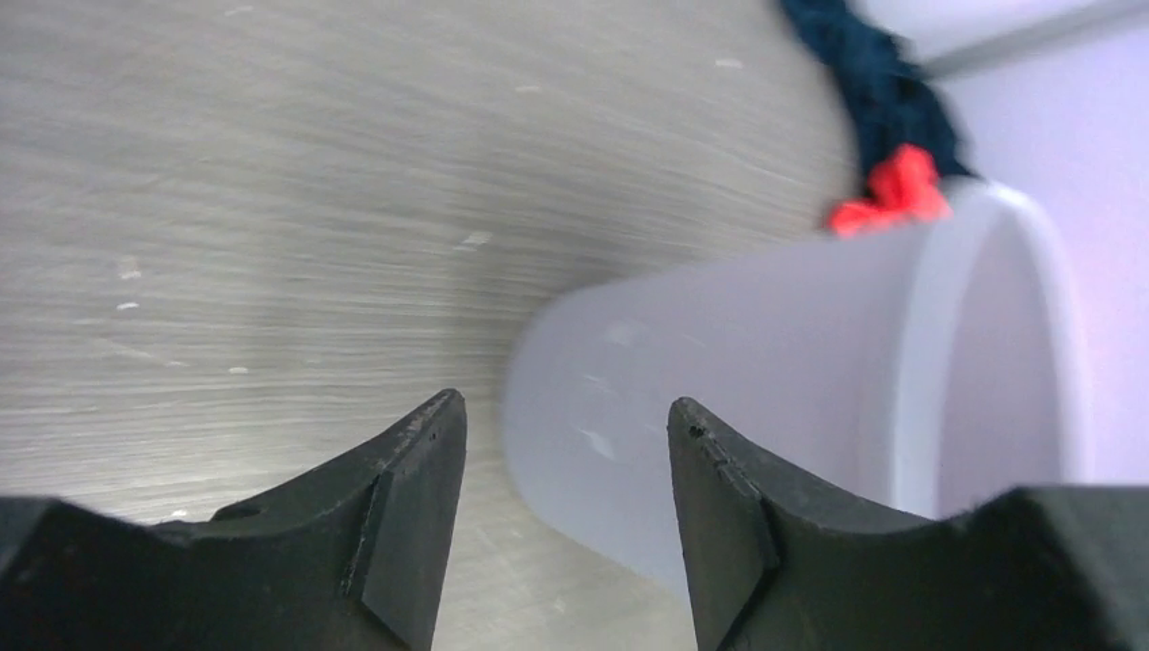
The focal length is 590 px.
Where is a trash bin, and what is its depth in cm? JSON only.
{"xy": [875, 349], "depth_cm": 19.9}
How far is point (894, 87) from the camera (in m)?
0.744
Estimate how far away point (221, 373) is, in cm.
29.7
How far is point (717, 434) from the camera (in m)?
0.111
